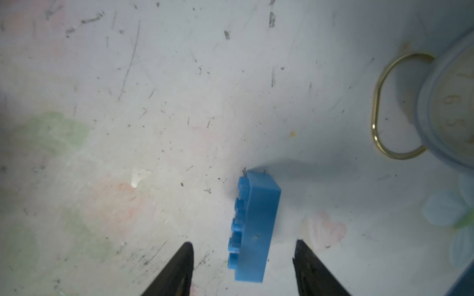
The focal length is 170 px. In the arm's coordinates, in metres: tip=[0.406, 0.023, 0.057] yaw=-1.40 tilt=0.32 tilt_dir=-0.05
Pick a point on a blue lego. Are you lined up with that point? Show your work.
Blue lego: pixel (256, 225)
Where the gripper would land: (236, 230)
Gap right in the image ≈ 0.012 m
Gap up in the image ≈ 0.007 m
Image right, in the arm's axes = (cos(yaw), sin(yaw)) = (cos(-1.40), sin(-1.40)) = (0.170, -0.985)
Image up, in the arm's axes = (-sin(yaw), cos(yaw)) = (0.985, 0.170)
Move = gap right * image right + gap up * image up = 0.012 * (0.170, -0.985) + 0.007 * (0.985, 0.170) = (0.009, -0.011) m
New position = tip + move = (0.406, 0.023) + (0.009, -0.011) = (0.415, 0.012) m
Length of the move = sqrt(0.009^2 + (-0.011)^2) = 0.014 m
Lined up (within 0.02 m)? 0.014 < 0.02, so yes
